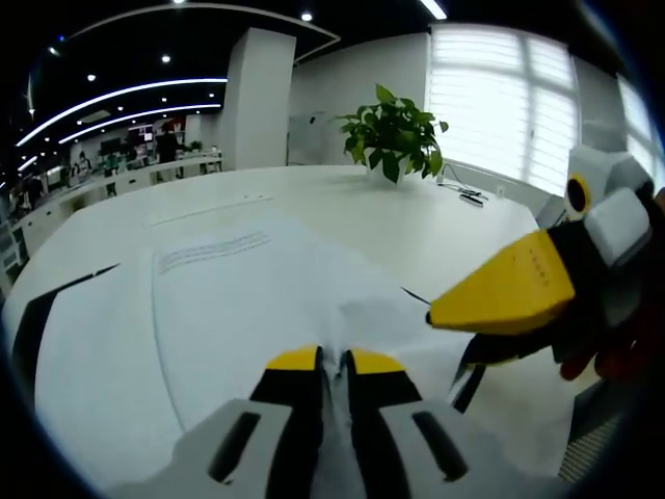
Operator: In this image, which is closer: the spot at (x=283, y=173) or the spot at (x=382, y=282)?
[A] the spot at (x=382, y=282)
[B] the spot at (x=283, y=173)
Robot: A
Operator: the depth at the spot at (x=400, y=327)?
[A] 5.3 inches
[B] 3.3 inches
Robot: A
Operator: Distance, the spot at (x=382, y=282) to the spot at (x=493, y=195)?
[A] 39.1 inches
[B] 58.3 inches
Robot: B
